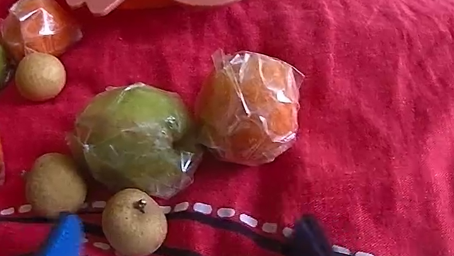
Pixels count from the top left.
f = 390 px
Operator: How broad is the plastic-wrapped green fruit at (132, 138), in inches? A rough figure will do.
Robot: 2
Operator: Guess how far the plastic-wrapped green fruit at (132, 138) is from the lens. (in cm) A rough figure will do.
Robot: 13
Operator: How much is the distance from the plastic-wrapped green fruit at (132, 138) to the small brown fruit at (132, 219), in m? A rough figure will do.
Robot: 0.03
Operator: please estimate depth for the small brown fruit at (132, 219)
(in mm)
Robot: 128
